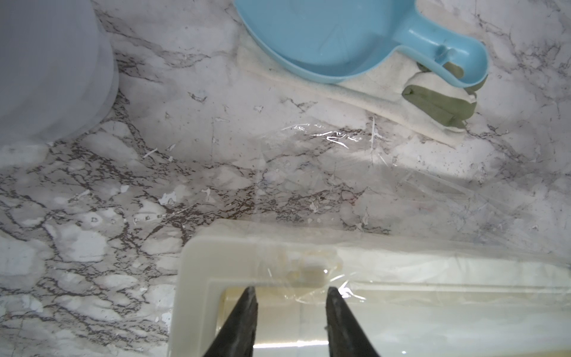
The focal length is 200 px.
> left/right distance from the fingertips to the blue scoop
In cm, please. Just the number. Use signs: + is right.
+3.7
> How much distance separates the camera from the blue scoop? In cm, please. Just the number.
17.6
